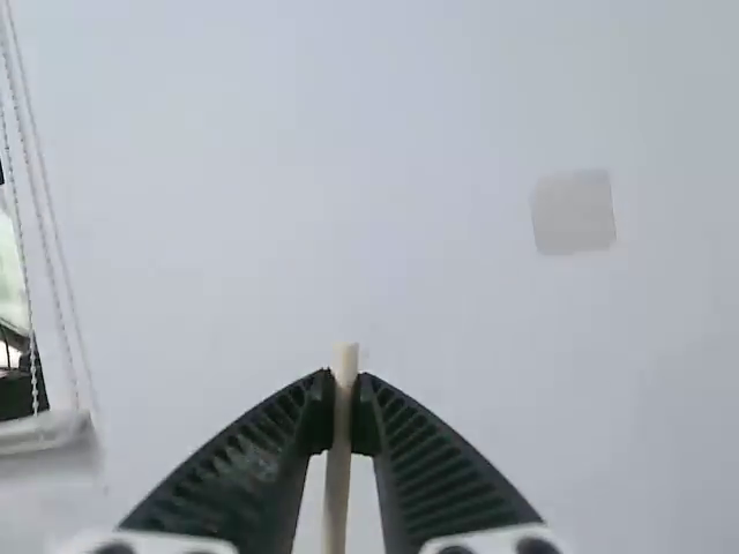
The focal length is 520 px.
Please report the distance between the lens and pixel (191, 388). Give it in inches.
approximately 19 inches
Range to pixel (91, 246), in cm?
approximately 50 centimetres
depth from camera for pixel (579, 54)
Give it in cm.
approximately 37 centimetres
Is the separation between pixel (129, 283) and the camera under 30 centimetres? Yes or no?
no
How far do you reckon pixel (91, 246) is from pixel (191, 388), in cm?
approximately 16 centimetres
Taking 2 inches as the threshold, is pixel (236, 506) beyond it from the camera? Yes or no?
yes
